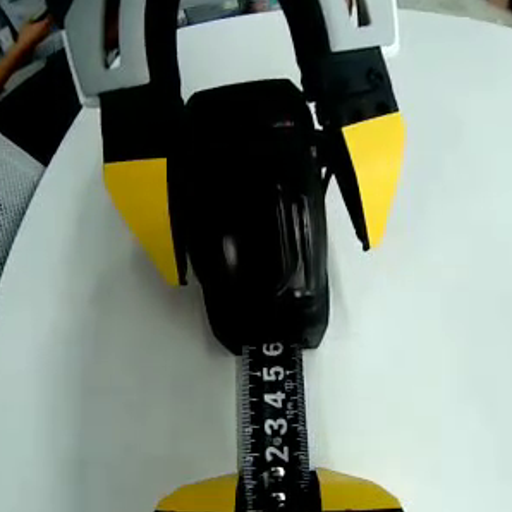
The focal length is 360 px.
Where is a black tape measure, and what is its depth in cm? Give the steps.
Position in the image: (274, 464)
Edges: (241, 430), (305, 428)
Span in pixels = sqrt((305 - 241)^2 + (430 - 428)^2) = 64 px
Actual span: about 2.2 cm
Distance = focal length * actual span / span in pixels = 360 * 2.2 / 64 = 12.4 cm
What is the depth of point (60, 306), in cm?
16.8
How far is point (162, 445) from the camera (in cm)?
13.3
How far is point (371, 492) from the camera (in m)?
0.09
